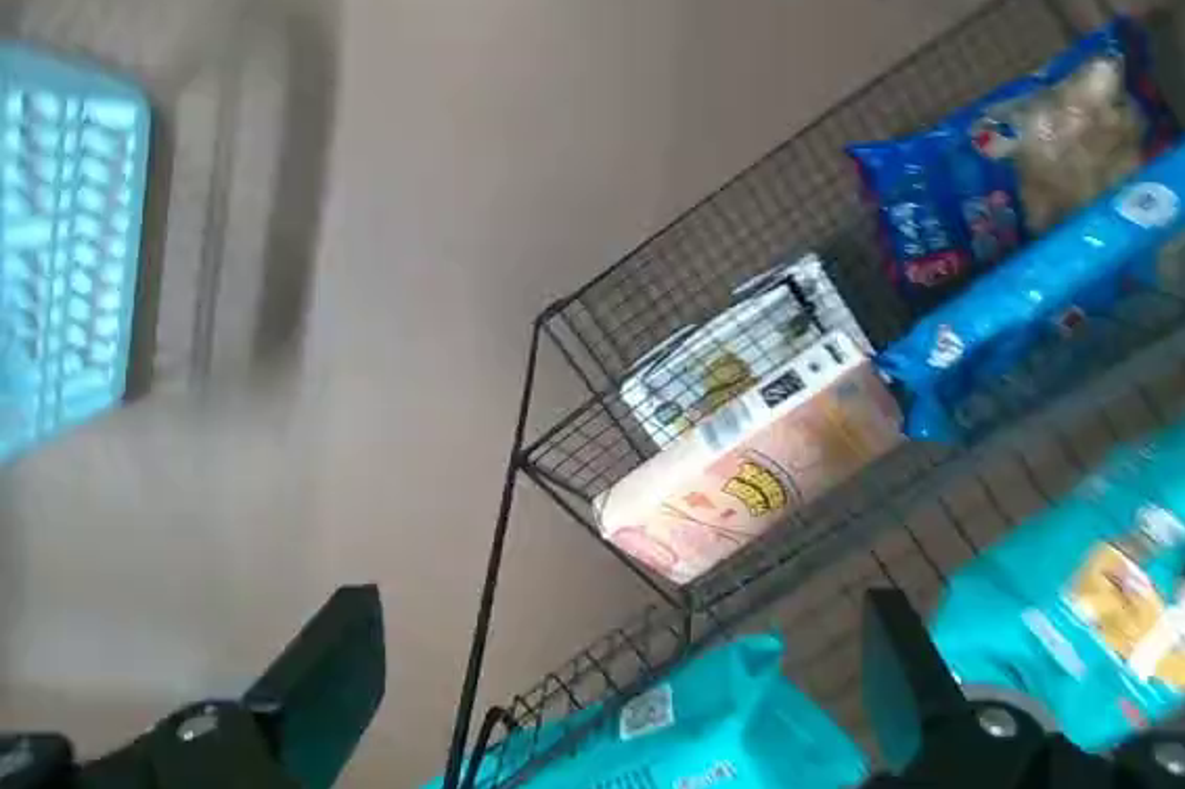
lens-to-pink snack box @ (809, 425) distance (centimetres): 39.1
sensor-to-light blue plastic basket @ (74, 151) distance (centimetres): 51.5
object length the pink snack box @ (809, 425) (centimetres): 15.2
